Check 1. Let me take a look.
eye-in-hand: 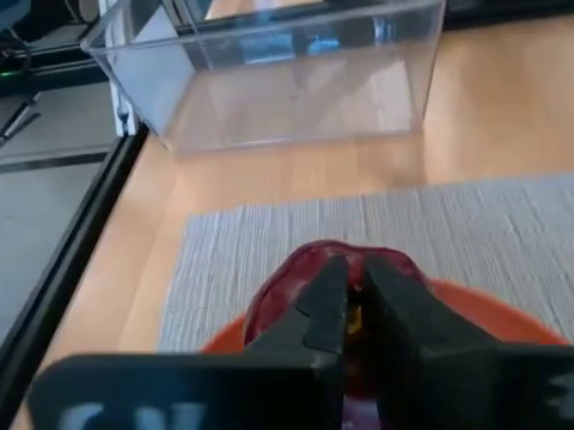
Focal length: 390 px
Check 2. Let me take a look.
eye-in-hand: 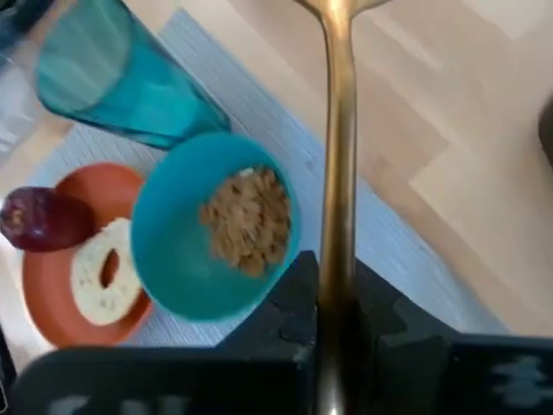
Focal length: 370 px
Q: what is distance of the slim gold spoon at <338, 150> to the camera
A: roughly 93 mm
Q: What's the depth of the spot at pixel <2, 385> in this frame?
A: roughly 428 mm
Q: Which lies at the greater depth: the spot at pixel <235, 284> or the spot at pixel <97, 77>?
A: the spot at pixel <235, 284>
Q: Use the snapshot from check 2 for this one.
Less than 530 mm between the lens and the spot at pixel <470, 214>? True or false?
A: true
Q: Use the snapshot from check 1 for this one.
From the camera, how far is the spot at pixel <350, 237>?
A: roughly 243 mm
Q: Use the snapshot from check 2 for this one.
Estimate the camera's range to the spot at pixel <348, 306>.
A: roughly 77 mm
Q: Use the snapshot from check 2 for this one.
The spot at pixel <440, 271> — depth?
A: roughly 293 mm
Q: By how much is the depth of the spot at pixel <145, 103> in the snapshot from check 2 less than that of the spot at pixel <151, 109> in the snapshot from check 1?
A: 45 mm
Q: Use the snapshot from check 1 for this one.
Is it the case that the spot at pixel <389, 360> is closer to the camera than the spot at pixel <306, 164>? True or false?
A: true
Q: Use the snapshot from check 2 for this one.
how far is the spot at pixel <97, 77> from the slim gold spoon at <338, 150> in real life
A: roughly 219 mm
